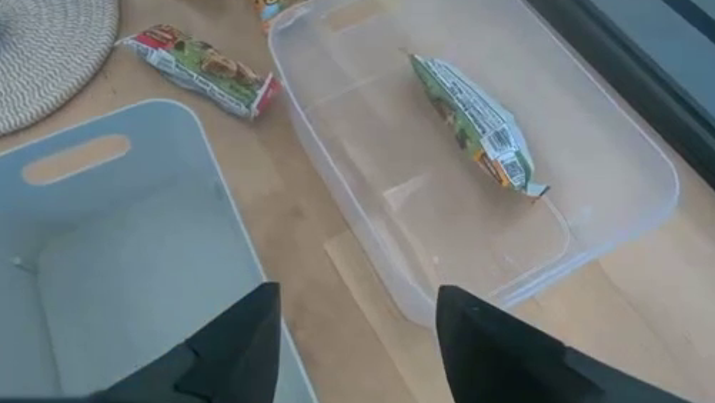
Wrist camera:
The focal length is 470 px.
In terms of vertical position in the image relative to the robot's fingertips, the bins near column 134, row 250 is further up.
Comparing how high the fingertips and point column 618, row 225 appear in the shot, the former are lower.
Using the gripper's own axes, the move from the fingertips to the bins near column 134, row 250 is 12.6cm left, 5.5cm down and 17.2cm forward.
